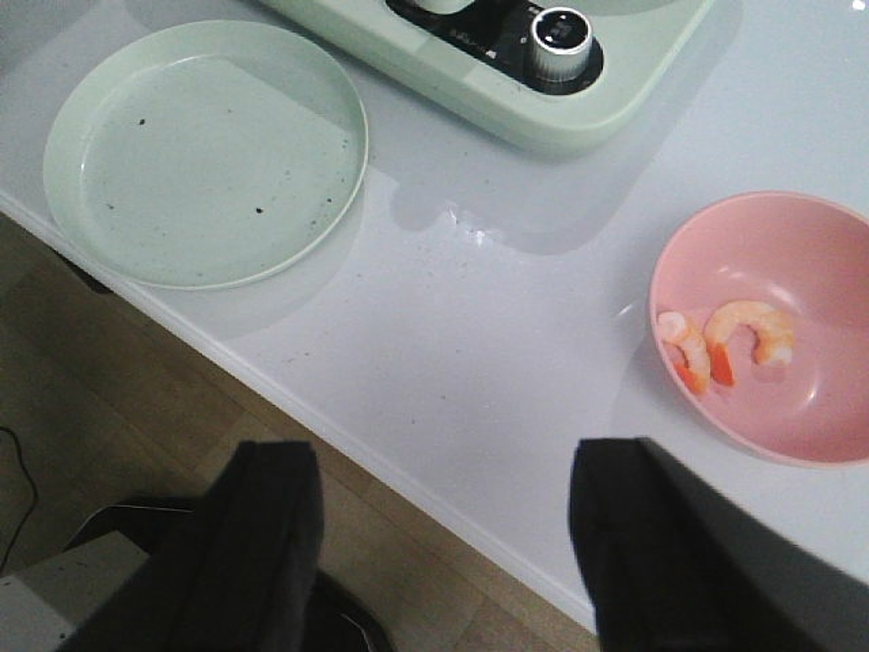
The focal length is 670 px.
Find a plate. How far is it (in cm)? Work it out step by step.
Pixel: (207, 152)
Opposite edges: (45, 154), (365, 154)
Apparent size = 365 − 45 = 320 px
Actual size ≈ 18.5 cm
Distance = focal length × actual size / apparent size = 670 × 18.5 / 320 = 38.7 cm
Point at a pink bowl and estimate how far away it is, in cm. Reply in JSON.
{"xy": [785, 250], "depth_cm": 35.3}
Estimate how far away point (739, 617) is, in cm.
7.4
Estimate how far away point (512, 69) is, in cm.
36.0
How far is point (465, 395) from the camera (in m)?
0.358
